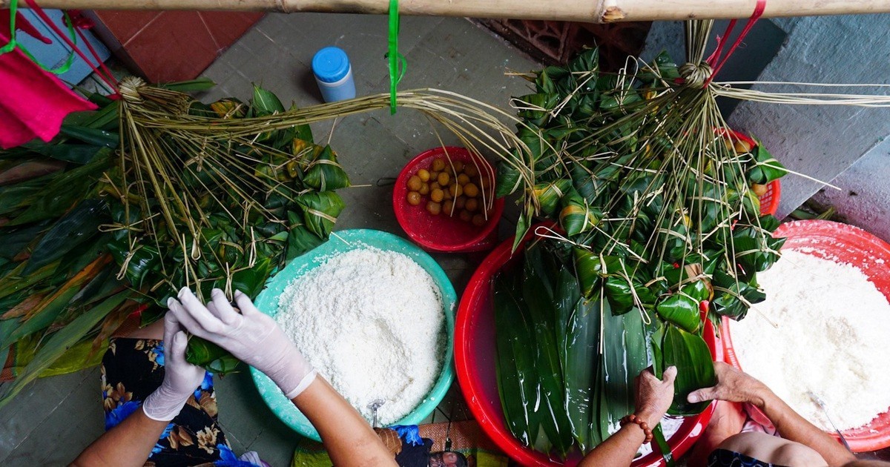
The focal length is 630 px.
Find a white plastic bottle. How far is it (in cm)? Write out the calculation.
Location: (334, 74)
Endpoints: (325, 47), (342, 99)
Size in pixels = sqrt((342 - 325)**2 + (99 - 47)**2) = 55 px
True size ~ 11.2 cm
Distance from the camera = focal length * true size / size in pixels = 630 * 11.2 / 55 = 128.3 cm
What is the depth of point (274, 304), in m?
1.152
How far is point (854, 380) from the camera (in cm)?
102.0
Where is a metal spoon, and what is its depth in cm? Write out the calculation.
Location: (828, 417)
Endpoints: (810, 391), (851, 452)
Size in pixels = sqrt((851 - 810)**2 + (452 - 391)**2) = 73 px
True size ~ 11.9 cm
Distance from the camera = focal length * true size / size in pixels = 630 * 11.9 / 73 = 102.7 cm
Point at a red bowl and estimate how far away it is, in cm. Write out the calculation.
Location: (443, 223)
Endpoints: (411, 159), (471, 250)
Size in pixels = sqrt((471 - 411)**2 + (250 - 159)**2) = 109 px
True size ~ 20.9 cm
Distance from the camera = focal length * true size / size in pixels = 630 * 20.9 / 109 = 120.8 cm
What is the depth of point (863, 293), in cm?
106.2
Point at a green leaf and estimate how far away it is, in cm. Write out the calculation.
Location: (546, 343)
Endpoints: (534, 244), (562, 455)
Size in pixels = sqrt((562 - 534)**2 + (455 - 244)**2) = 213 px
True size ~ 35.1 cm
Distance from the camera = focal length * true size / size in pixels = 630 * 35.1 / 213 = 103.8 cm
